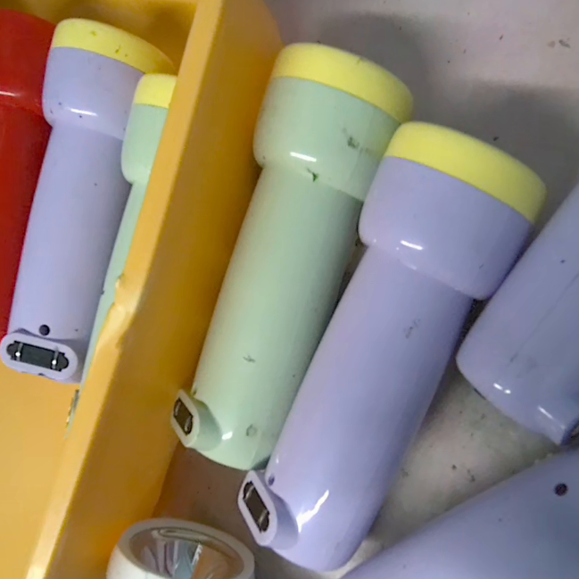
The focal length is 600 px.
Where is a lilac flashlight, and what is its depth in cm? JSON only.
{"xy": [457, 198], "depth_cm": 15.4}
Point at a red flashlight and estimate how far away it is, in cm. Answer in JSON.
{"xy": [11, 35], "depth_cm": 22.4}
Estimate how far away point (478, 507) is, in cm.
16.0
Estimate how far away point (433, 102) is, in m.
0.20
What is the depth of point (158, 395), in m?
0.19
